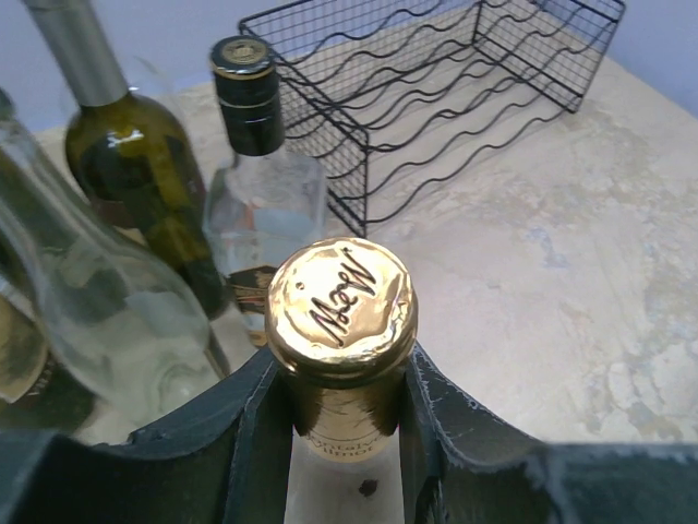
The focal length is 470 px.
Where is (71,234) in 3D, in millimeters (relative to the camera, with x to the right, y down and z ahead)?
(-122, -12, 213)

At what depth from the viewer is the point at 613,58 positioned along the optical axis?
0.759 meters

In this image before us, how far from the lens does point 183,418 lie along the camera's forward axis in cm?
8.1

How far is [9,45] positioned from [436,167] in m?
0.480

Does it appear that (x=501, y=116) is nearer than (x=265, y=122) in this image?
No

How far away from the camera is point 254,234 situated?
262 mm

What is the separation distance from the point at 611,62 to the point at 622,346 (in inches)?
18.88

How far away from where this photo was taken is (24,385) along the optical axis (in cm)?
30.7

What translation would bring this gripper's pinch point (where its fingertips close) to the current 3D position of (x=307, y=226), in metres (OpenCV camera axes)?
(-0.024, -0.045, 0.114)

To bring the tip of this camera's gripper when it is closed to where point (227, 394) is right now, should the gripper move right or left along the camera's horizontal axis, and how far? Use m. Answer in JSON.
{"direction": "left", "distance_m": 0.025}

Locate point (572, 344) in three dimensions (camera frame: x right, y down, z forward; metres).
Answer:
(0.210, 0.077, 0.430)

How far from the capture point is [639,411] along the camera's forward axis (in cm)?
39.5

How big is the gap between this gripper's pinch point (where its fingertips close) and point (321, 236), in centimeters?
13.1

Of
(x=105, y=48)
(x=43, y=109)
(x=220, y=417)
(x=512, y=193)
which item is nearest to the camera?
(x=220, y=417)

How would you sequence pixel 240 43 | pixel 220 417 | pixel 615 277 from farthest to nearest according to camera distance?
pixel 615 277, pixel 240 43, pixel 220 417

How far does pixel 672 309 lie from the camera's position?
1.478ft

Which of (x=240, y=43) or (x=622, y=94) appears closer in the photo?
(x=240, y=43)

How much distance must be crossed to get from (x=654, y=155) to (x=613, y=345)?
0.962ft

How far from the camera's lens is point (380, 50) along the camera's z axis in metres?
0.682

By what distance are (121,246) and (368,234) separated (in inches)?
11.45

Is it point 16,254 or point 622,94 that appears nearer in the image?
point 16,254

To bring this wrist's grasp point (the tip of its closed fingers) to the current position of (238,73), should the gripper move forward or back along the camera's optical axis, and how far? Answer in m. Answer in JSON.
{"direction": "forward", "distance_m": 0.047}

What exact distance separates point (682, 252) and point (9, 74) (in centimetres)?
76.2

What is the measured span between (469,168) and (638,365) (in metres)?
0.277

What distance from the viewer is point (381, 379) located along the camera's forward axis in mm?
98

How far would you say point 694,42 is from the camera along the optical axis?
642mm

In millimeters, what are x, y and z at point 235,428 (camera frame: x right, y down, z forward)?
(-18, 27, 76)
